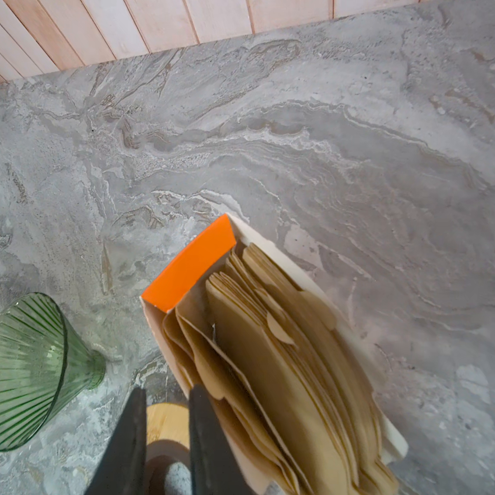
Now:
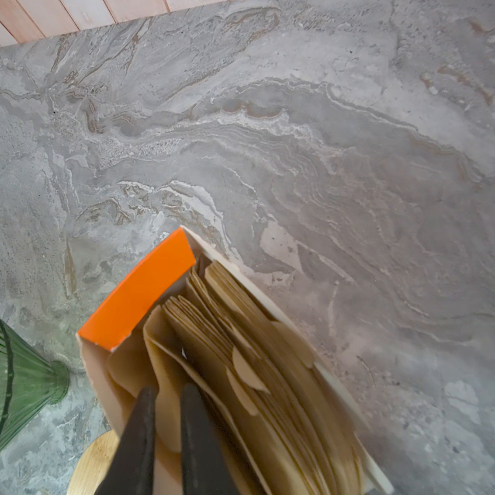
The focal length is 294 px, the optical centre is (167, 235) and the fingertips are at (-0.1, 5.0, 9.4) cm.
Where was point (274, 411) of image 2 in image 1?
[302, 363]
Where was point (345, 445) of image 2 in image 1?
[365, 404]
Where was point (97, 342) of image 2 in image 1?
[156, 305]
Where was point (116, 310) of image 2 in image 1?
[170, 280]
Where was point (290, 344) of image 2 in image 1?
[315, 310]
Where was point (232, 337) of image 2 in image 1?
[266, 304]
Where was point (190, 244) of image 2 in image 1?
[232, 228]
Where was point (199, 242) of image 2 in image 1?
[239, 227]
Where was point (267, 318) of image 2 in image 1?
[296, 289]
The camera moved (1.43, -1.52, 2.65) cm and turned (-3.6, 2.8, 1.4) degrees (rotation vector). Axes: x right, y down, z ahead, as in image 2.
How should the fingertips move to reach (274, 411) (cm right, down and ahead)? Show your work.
Match in image 1: (302, 363)
Lens distortion: small
With the camera's turn undone = (302, 363) rotated by (3.6, -2.8, -1.4) degrees = (285, 336)
Disparity in y = 336 − 411 = -75 px
Pixels from centre = 336 − 235 = 101 px
Depth = (focal length × move down − pixels from centre × move ahead) ÷ disparity = (294 × (-1.52) − 101 × 2.65) ÷ (-75) = (-446.88 − 267.65) ÷ (-75) = -714.53 ÷ (-75) = 9.5 cm
Right of the camera ≈ 3.5 cm
Down from the camera ≈ 5.4 cm
Offset = (right, down, depth) − fingertips = (3.5, 5.4, 9.5) − (-0.1, 5.0, 9.4) = (3.6, 0.4, 0.1) cm
Between the fingers? maybe
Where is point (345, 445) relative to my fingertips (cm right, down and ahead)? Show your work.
Match in image 1: (365, 404)
Lens distortion: small
With the camera's turn undone = (365, 404) rotated by (3.6, -2.8, -1.4) degrees = (342, 371)
Disparity in y = 371 − 445 = -74 px
Pixels from centre = 371 − 235 = 136 px
Depth = (focal length × move down − pixels from centre × move ahead) ÷ disparity = (294 × (-1.52) − 136 × 2.65) ÷ (-74) = (-446.88 − 360.4) ÷ (-74) = -807.28 ÷ (-74) = 10.9 cm
Right of the camera ≈ 6.7 cm
Down from the camera ≈ 7.3 cm
Offset = (right, down, depth) − fingertips = (6.7, 7.3, 10.9) − (-0.1, 5.0, 9.4) = (6.8, 2.3, 1.5) cm
Between the fingers? no
